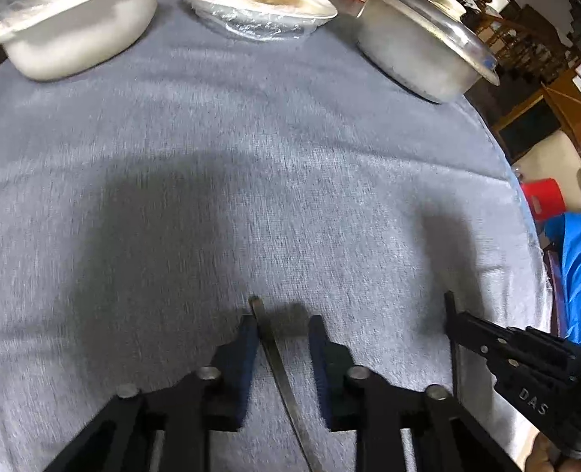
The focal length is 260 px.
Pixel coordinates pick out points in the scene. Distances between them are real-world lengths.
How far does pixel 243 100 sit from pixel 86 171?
0.393ft

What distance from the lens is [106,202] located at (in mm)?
121

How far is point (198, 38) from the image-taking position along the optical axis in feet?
0.64

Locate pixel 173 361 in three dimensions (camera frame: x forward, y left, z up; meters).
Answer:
(0.107, 0.056, -0.060)

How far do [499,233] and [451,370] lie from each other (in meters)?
0.19

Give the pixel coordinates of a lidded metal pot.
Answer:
[421,48]

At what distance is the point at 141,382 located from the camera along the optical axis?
98 millimetres

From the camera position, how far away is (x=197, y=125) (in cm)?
15.6

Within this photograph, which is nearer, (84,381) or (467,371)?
(84,381)

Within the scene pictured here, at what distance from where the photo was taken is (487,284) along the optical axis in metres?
0.20

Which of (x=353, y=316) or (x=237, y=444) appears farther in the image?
(x=353, y=316)

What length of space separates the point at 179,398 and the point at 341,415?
0.05 metres

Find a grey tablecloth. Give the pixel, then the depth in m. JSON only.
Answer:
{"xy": [262, 142], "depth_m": 0.167}

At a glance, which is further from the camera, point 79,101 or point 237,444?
point 79,101

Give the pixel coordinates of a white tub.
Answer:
(79, 31)

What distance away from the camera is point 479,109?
365 mm

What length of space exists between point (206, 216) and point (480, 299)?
23.7 centimetres

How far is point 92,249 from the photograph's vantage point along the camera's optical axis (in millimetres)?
110

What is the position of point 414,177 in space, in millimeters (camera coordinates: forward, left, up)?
(208, -108, 52)

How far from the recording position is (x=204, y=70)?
178 millimetres
